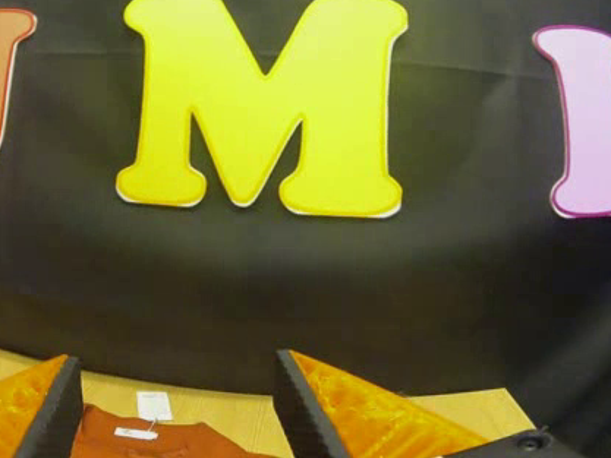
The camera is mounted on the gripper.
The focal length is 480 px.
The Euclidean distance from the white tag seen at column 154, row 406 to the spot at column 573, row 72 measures 825 millimeters.
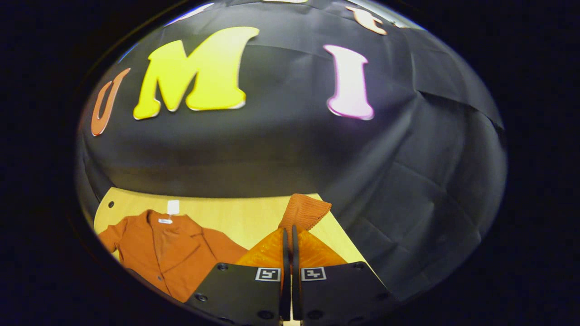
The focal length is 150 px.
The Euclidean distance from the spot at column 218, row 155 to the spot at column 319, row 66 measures 425 millimeters.
